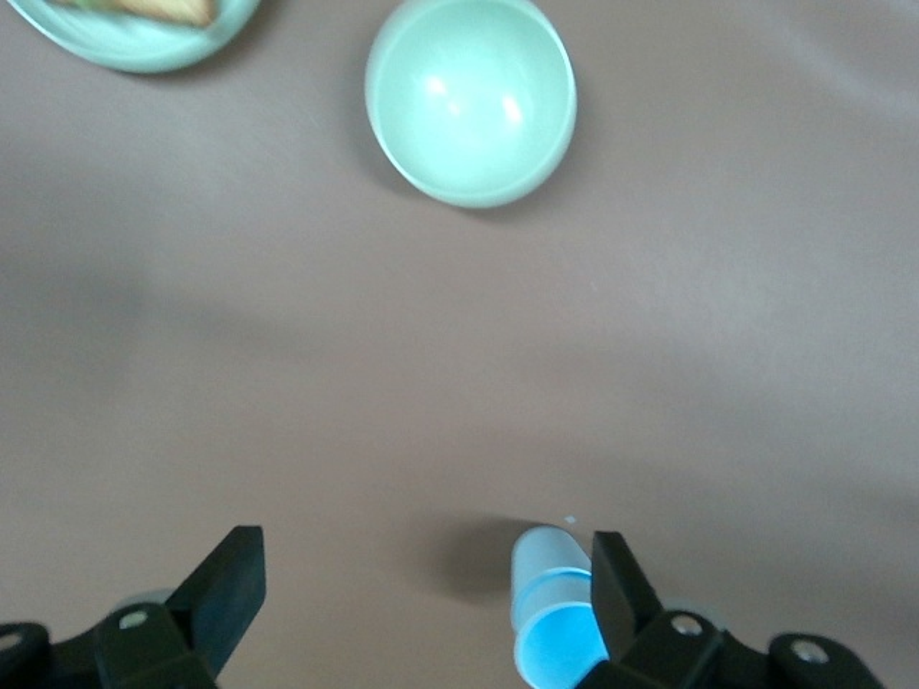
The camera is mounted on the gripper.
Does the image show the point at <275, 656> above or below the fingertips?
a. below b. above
a. below
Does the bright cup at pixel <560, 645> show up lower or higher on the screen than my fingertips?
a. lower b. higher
a. lower
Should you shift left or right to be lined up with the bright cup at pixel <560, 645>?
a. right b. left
a. right
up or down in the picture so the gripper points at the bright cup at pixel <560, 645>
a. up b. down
b. down
